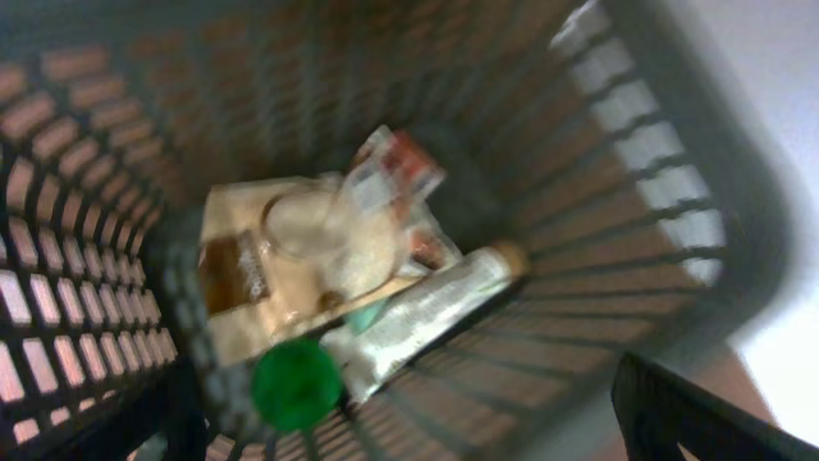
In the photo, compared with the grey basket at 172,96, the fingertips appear lower.
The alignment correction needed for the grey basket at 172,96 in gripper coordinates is 15.0 cm to the left and 3.4 cm up.
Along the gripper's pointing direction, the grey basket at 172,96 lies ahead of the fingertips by 19.9 cm.
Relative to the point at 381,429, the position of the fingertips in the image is higher.
